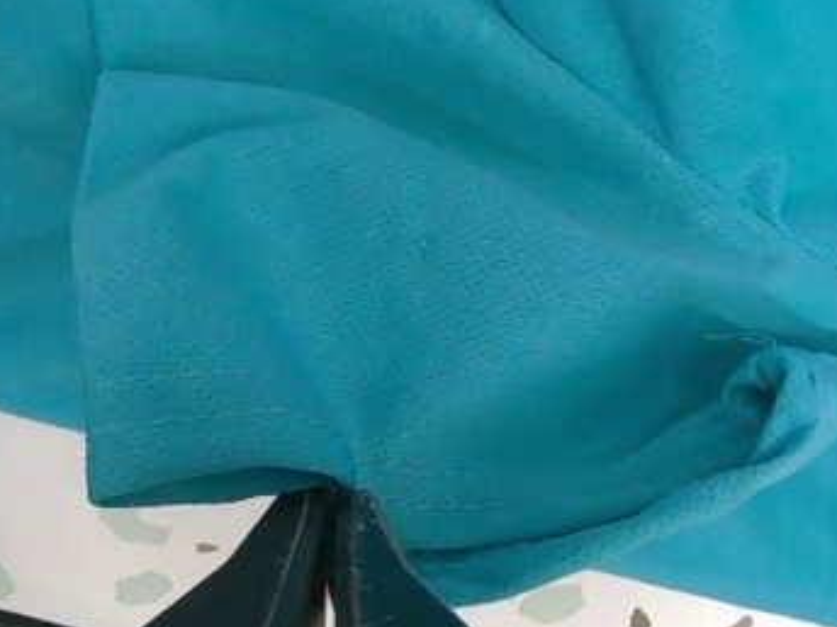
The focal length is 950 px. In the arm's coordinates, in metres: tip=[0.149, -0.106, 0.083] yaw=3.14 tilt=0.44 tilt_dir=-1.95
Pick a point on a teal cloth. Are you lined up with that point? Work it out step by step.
Teal cloth: pixel (602, 159)
Going straight down, the gripper lands at: (321, 463)
Error right in the picture: about 0.064 m
Error up in the picture: about 0.039 m
Picture right, in the arm's axes = (cos(yaw), sin(yaw)) = (cos(3.14), sin(3.14)) = (-1.000, 0.002)
Picture up, in the arm's axes = (-sin(yaw), cos(yaw)) = (-0.002, -1.000)
Move = error right * picture right + error up * picture up = 0.064 * (-1.000, 0.002) + 0.039 * (-0.002, -1.000) = (-0.064, -0.039) m
Target = tip + move = (0.149, -0.106) + (-0.064, -0.039) = (0.085, -0.145) m
Distance to move = sqrt((-0.064)^2 + (-0.039)^2) = 0.075 m
Lined up (within 0.02 m)? 0.075 >= 0.02, so no
